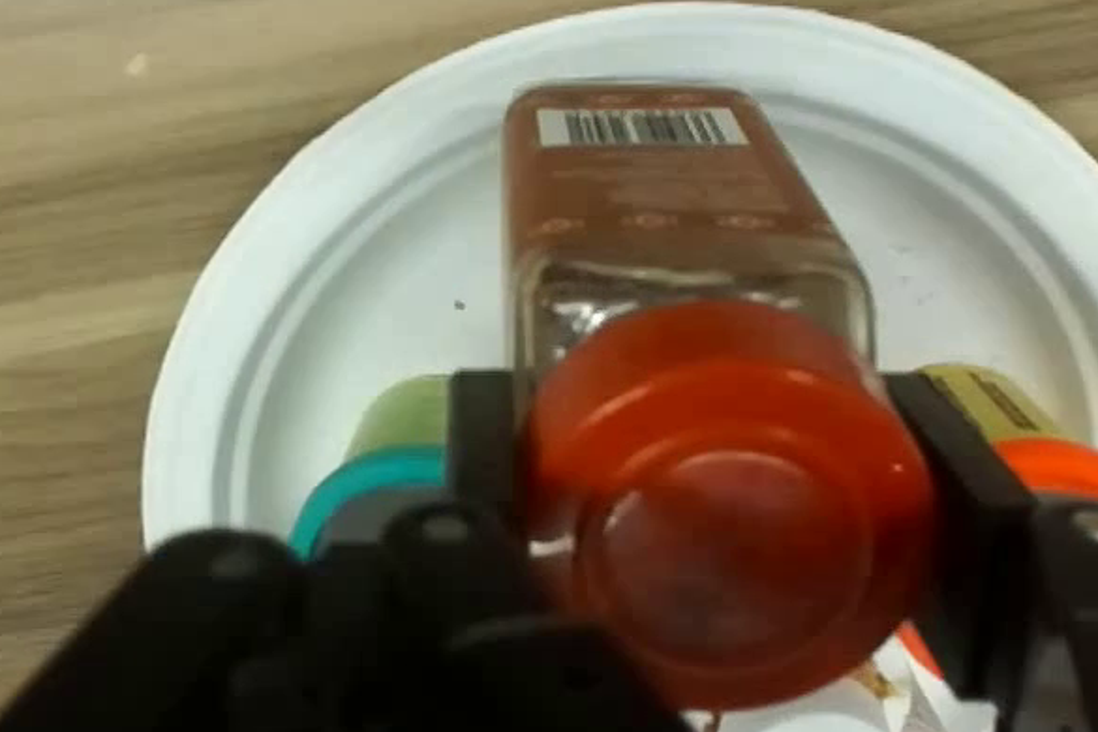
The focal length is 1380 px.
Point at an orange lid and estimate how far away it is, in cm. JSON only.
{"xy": [725, 502], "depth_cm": 13.8}
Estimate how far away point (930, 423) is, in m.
0.150
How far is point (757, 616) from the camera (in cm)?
14.3
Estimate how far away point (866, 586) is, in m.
0.142
